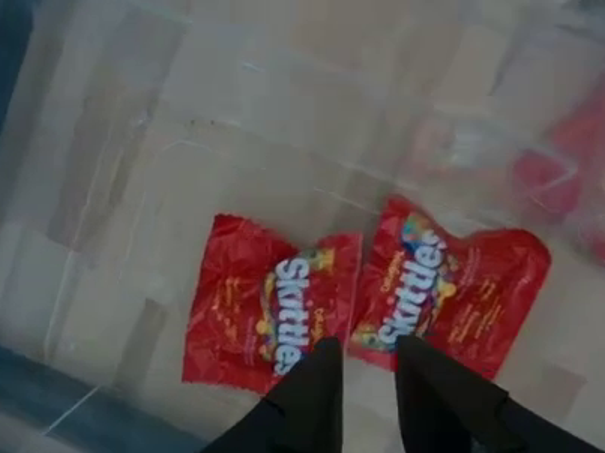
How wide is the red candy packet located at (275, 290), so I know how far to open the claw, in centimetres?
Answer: about 6.9 cm
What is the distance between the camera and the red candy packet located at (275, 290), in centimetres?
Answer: about 20.5 cm
